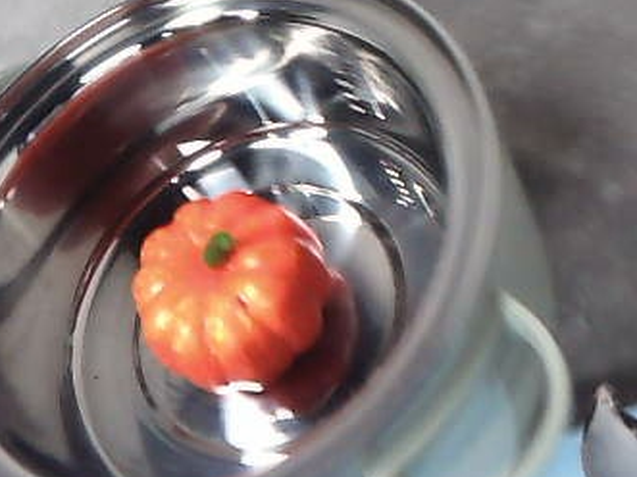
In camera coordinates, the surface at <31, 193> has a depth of 0.385 meters.
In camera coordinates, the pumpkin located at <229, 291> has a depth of 0.329 meters.
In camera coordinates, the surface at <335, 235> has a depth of 0.421 meters.
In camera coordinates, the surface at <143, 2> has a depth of 0.376 meters.
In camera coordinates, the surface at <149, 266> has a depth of 0.346 meters.
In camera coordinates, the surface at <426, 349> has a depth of 0.257 meters.
